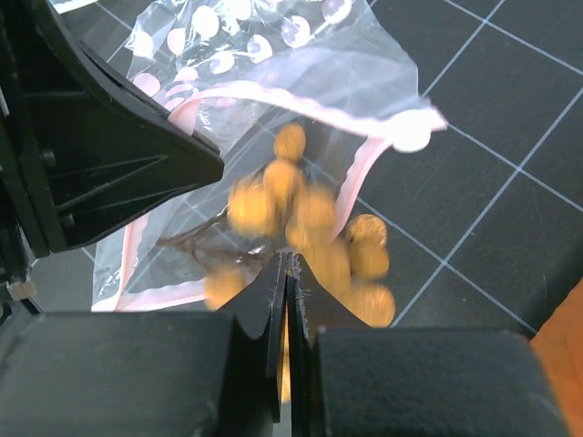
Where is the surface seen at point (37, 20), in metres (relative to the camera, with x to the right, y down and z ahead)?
(-0.057, -0.044, 0.079)

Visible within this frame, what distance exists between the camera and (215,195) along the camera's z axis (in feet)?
1.113

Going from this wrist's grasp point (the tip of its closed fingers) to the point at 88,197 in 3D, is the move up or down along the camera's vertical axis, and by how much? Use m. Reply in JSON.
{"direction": "up", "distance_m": 0.026}

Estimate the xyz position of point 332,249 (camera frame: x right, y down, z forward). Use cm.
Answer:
(1.8, 1.5, 16.4)

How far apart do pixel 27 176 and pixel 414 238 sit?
0.288 metres

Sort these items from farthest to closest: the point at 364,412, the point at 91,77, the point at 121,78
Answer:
1. the point at 121,78
2. the point at 91,77
3. the point at 364,412

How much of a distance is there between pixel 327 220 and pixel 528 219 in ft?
0.765

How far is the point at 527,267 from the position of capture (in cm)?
30.0

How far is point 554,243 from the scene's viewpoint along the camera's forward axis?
0.299 meters

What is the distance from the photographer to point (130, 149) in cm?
12.9

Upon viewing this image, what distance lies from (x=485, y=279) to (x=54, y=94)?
0.321 meters

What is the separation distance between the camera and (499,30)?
0.341 metres

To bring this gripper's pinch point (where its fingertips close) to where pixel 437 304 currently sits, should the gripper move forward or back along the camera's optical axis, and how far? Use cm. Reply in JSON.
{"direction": "forward", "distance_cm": 15.7}

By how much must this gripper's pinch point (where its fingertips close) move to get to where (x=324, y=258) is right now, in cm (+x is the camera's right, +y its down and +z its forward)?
(1.7, 0.0, 1.2)

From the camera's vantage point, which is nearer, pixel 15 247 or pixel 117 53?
pixel 15 247

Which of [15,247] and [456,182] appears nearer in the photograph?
[15,247]

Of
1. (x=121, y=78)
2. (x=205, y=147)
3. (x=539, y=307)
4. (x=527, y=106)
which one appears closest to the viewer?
(x=121, y=78)

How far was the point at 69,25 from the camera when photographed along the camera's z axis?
1.400 feet

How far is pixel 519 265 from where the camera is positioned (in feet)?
0.987

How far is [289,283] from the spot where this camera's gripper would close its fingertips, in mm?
45

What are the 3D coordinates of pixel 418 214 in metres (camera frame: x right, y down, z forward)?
(0.114, -0.003, 0.322)

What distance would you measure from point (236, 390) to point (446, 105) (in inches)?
13.93

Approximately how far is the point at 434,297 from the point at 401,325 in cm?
30.2

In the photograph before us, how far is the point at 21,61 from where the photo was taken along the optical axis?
3.30 inches

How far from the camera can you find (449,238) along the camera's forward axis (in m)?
0.314

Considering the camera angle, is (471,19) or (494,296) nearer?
(494,296)

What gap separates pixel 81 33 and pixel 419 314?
0.488m
